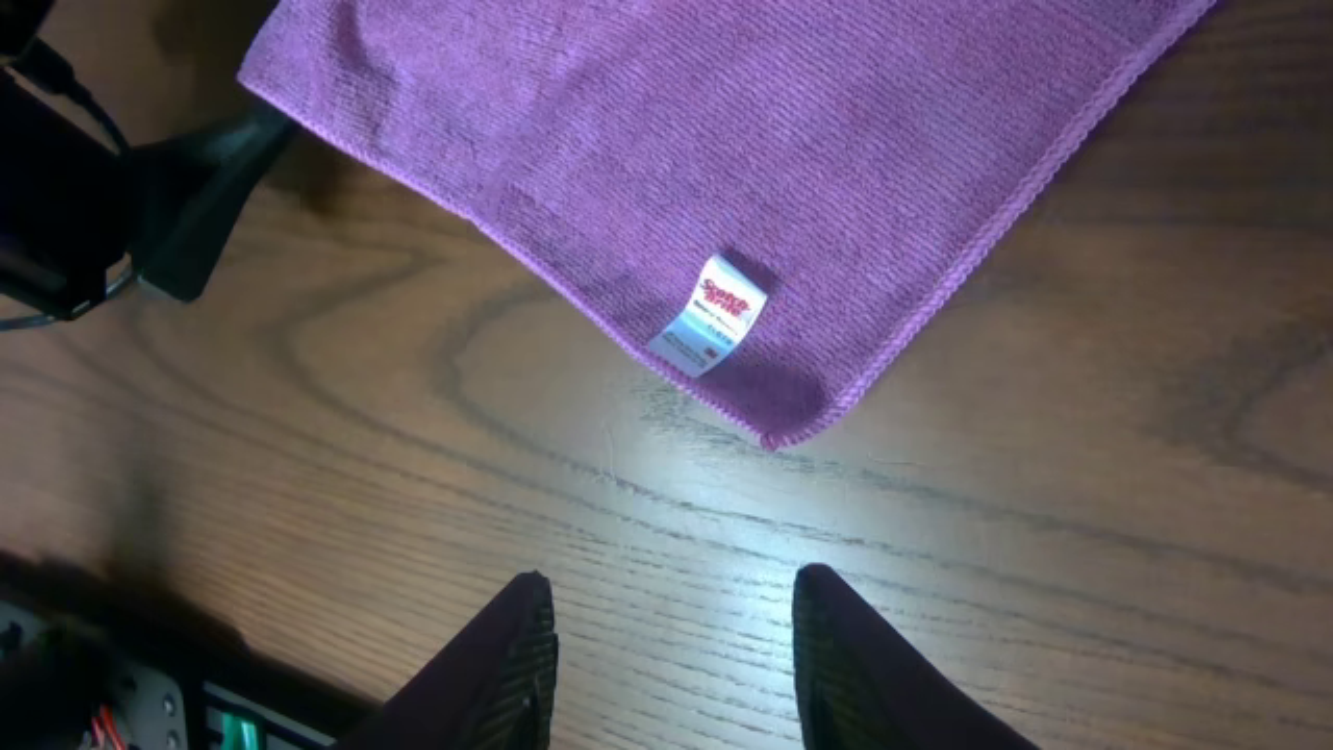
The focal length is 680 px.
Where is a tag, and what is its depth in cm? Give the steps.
Pixel: (711, 326)
Edges: (677, 367), (742, 275)
Size in the image = √((742 − 677)² + (367 − 275)²) = 113 px
Actual size ≈ 3.3 cm
Distance = focal length × actual size / size in the image = 680 × 3.3 / 113 = 19.9 cm
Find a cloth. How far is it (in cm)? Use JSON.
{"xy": [817, 138], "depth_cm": 18.7}
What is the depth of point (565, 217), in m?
0.225
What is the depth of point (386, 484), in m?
0.280
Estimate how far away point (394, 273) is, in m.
0.261
